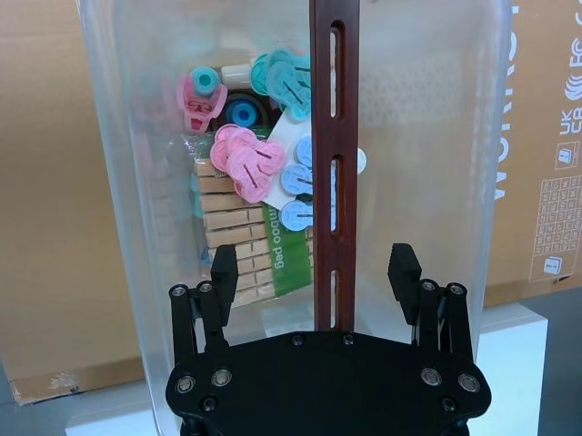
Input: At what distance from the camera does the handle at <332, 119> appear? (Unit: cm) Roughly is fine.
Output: 16
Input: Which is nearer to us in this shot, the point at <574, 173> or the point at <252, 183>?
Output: point at <252, 183>
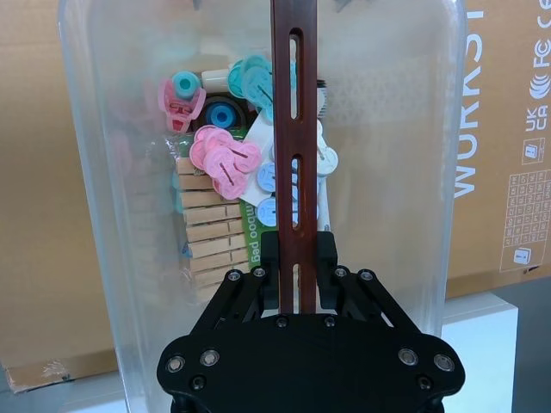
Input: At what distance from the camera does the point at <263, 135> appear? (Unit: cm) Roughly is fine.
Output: 28
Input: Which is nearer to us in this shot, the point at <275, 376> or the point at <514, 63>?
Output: point at <275, 376>
